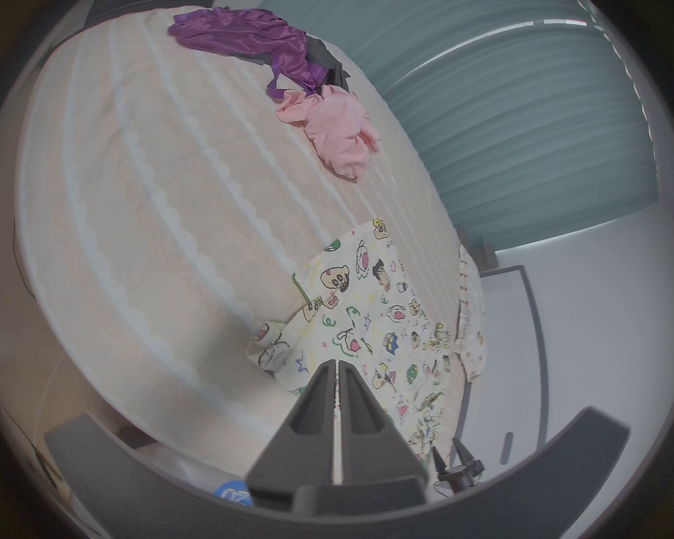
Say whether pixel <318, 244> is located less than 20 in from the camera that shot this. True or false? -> true
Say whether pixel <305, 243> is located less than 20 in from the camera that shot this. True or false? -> true
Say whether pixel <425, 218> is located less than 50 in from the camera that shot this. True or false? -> true
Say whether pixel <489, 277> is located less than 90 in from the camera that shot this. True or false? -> true
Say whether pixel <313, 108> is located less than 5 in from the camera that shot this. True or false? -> false
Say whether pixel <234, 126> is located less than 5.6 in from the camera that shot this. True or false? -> false
